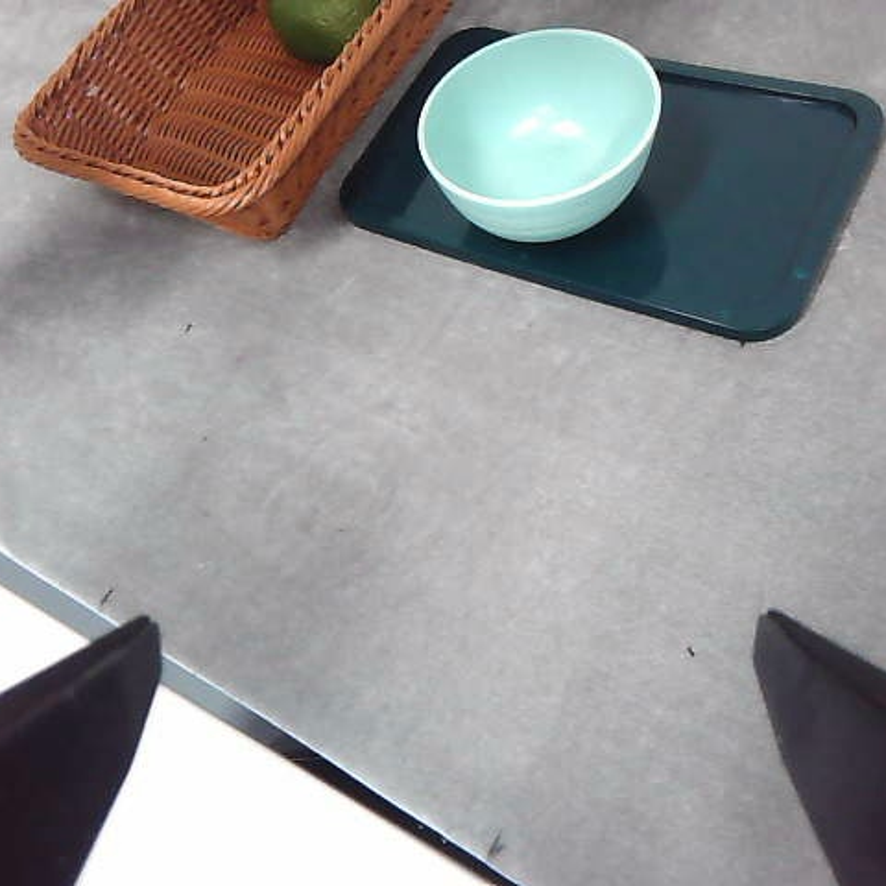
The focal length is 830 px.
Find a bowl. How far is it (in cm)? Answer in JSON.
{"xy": [539, 128], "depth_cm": 46.4}
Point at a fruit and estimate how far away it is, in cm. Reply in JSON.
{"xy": [314, 28], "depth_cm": 50.1}
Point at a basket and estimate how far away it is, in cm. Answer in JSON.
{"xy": [181, 106], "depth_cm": 55.4}
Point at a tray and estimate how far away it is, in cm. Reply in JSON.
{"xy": [715, 248], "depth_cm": 41.9}
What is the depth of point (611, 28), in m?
0.517
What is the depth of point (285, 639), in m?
0.375
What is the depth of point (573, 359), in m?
0.412
